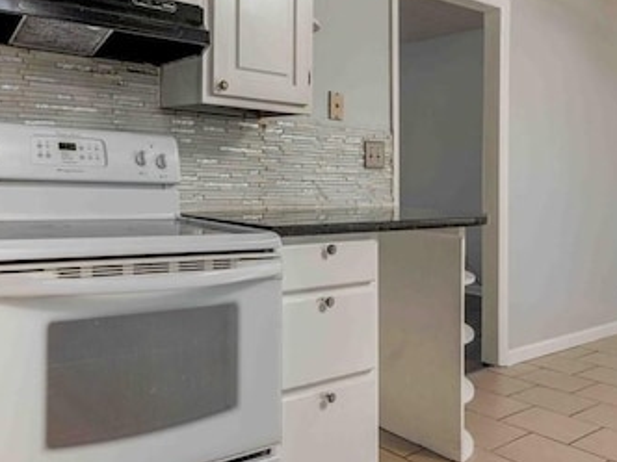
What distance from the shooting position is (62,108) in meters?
1.84

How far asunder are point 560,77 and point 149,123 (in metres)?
2.87

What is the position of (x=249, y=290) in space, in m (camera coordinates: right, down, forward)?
(-0.15, 0.15, 1.54)

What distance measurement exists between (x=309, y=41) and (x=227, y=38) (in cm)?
35

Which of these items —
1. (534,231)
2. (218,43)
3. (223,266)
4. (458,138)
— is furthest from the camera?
(458,138)

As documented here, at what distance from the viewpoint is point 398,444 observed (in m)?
2.55

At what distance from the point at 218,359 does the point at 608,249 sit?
3637mm

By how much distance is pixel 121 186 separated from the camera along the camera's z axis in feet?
6.14

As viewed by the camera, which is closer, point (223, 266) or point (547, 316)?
point (223, 266)

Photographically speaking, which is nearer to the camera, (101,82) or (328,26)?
(101,82)

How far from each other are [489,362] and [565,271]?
33.3 inches

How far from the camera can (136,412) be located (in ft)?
4.46

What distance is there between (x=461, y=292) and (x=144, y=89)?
1.34m

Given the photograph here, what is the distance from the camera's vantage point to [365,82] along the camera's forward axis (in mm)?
2742

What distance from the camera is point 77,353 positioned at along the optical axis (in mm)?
1273

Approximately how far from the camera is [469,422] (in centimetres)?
280

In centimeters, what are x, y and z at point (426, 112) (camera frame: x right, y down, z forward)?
(114, -117, 614)

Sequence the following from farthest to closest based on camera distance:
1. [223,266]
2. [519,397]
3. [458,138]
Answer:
1. [458,138]
2. [519,397]
3. [223,266]

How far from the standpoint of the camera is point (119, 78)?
1961 millimetres

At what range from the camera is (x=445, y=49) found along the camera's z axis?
5.93 meters

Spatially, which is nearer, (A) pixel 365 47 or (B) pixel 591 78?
(A) pixel 365 47

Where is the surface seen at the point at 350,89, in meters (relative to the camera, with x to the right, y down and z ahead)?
(0.17, -0.62, 2.68)

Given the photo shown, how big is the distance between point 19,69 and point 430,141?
4848mm
